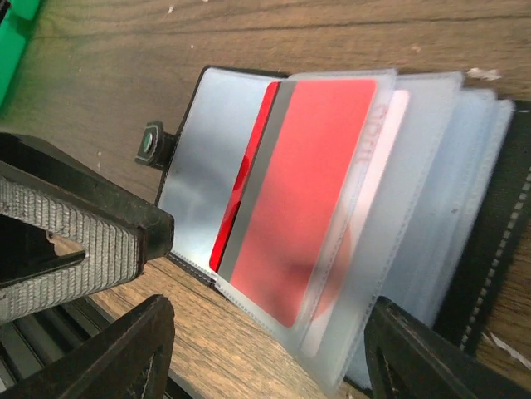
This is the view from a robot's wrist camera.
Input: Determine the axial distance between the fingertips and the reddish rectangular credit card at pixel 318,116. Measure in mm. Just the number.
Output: 44
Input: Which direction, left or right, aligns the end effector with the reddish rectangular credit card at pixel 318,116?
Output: right
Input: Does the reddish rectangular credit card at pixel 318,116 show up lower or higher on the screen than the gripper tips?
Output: higher
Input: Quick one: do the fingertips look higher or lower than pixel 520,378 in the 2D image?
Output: higher
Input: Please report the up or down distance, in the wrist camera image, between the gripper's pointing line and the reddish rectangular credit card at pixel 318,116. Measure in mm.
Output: 50 up
